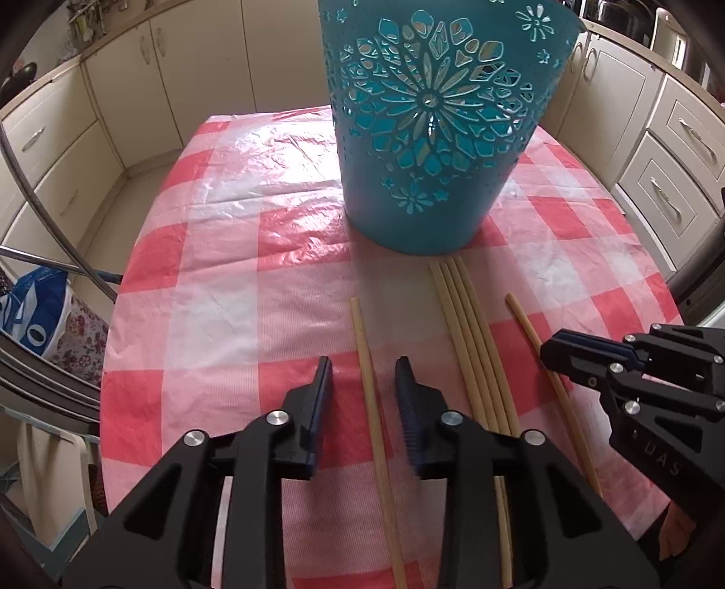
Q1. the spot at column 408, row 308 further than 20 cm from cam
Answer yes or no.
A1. No

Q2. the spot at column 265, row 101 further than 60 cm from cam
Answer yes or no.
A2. Yes

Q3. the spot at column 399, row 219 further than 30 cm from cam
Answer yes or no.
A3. No

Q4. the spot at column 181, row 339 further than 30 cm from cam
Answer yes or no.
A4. No

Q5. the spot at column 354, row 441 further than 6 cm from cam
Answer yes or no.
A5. Yes

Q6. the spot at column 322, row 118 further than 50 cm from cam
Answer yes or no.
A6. No

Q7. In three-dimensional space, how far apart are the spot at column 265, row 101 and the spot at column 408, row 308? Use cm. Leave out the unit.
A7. 114.4

